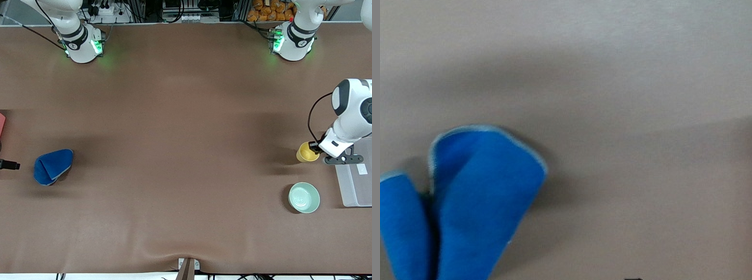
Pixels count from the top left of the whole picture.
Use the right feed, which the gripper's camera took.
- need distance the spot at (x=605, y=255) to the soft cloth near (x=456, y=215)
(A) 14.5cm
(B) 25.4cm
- (A)
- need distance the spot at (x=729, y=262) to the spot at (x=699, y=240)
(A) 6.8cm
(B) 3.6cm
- (B)
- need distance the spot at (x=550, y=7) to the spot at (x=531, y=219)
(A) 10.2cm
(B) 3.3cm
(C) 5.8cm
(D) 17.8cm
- (D)
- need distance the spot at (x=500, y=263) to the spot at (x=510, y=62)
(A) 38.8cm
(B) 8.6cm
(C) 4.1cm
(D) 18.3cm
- (D)
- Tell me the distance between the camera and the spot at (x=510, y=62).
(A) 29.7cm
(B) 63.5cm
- (A)
